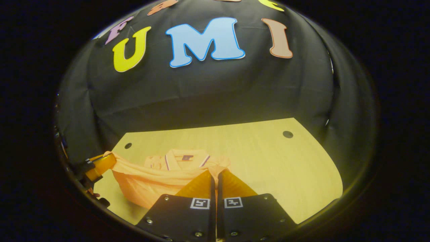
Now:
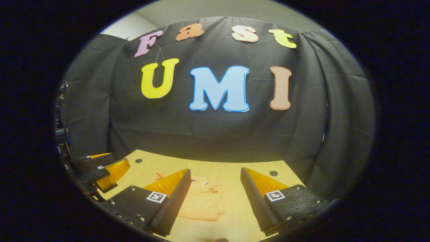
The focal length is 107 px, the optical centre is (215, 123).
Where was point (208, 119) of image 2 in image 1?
[195, 74]
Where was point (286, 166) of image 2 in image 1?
[299, 125]
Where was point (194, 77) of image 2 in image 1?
[170, 35]
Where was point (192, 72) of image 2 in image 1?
[167, 31]
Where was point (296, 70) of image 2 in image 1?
[290, 26]
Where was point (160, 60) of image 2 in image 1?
[131, 34]
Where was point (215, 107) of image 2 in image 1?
[201, 58]
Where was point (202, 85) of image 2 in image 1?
[181, 40]
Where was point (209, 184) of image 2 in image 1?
[211, 159]
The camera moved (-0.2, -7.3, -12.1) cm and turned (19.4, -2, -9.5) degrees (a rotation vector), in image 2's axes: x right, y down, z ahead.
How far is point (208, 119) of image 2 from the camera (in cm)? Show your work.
In image 1: (195, 74)
Lens distortion: too large to triangulate
Depth by eye ~ 61.1 cm
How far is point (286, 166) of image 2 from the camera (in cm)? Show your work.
In image 1: (299, 125)
Lens distortion: too large to triangulate
Depth by eye ~ 51.7 cm
